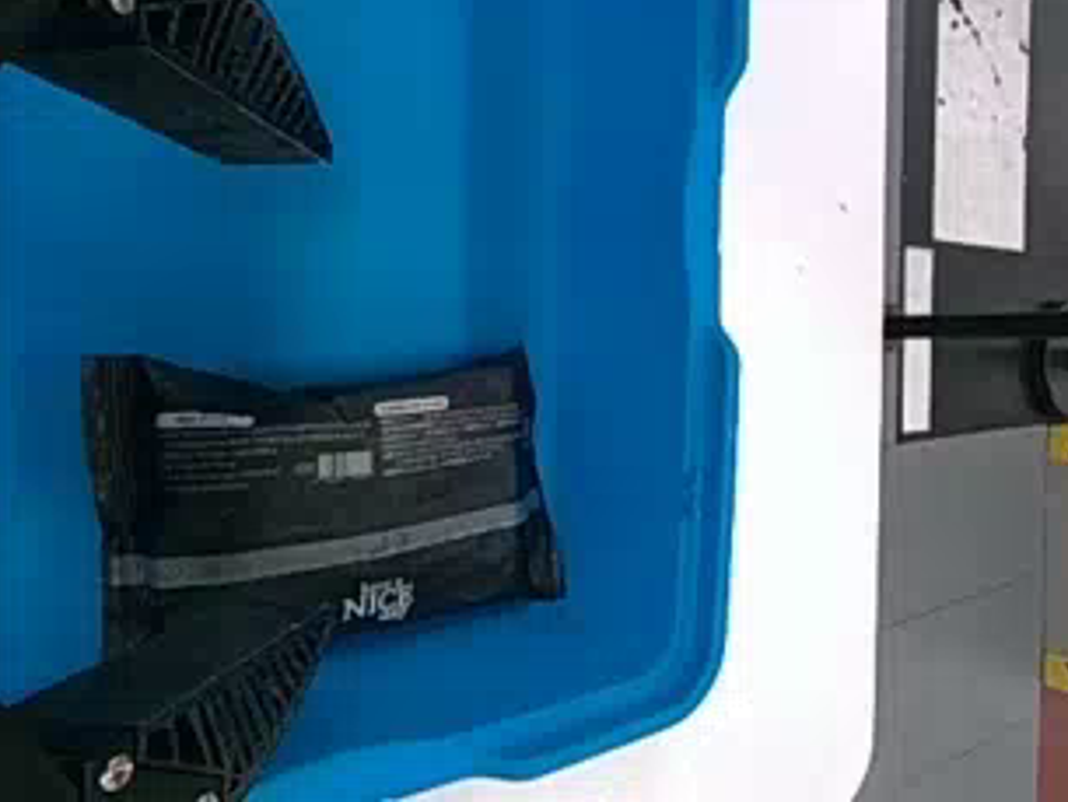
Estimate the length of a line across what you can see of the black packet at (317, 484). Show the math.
True size ≈ 12.5 cm
Endpoints: (99, 506), (535, 463)
Size in the image = √((535 - 99)² + (506 - 463)²) = 438 px
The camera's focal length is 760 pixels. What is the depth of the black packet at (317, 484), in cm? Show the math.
Depth = focal length · true size / size in the image = 760 · 12.5 / 438 = 21.7 cm
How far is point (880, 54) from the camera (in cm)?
39.3
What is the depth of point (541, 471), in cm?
28.4
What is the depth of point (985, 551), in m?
1.873
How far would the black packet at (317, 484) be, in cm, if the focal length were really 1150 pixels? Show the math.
Depth = focal length · true size / size in the image = 1150 · 12.5 / 438 = 32.8 cm
